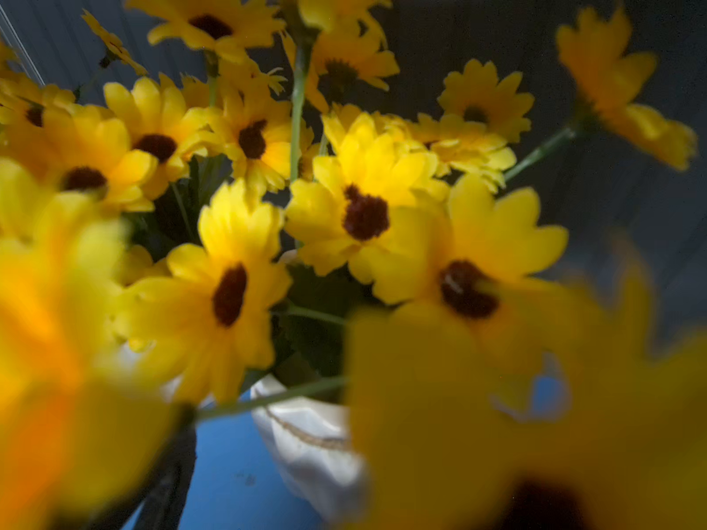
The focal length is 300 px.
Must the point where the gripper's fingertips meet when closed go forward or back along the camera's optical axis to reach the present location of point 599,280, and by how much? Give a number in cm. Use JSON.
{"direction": "forward", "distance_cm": 23.7}

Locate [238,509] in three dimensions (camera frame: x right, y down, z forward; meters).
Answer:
(-0.049, 0.097, 0.127)

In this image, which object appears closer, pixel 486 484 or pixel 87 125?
pixel 486 484

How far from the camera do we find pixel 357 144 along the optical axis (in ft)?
0.299

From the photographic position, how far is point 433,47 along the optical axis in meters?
0.269

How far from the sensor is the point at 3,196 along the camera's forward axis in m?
0.062

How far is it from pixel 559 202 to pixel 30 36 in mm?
800

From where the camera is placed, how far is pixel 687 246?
0.936 ft

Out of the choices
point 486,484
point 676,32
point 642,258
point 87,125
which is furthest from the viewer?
point 642,258

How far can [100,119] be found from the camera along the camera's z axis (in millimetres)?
102

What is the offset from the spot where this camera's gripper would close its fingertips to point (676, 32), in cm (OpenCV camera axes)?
(23.0, -20.2, 11.8)

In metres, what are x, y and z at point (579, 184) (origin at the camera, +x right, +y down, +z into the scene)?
(0.215, -0.072, 0.289)

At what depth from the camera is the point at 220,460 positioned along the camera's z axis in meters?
0.141

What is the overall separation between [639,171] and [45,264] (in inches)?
15.05

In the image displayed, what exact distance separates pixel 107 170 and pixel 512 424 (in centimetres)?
13.6

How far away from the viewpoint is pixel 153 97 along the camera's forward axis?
10.9 cm

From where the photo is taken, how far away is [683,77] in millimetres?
225

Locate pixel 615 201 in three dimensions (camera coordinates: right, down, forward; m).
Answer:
(0.246, -0.056, 0.285)

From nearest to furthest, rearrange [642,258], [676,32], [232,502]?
[232,502] < [676,32] < [642,258]

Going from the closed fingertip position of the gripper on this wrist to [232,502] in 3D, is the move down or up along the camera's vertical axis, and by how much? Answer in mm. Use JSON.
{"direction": "down", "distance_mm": 47}

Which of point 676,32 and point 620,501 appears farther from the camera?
point 676,32

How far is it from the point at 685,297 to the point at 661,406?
1.271 ft

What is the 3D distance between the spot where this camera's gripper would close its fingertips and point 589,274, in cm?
35.5

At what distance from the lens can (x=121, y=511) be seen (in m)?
0.059

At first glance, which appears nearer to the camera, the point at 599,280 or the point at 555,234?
the point at 555,234

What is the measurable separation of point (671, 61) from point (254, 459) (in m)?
0.369

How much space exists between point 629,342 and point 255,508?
144mm
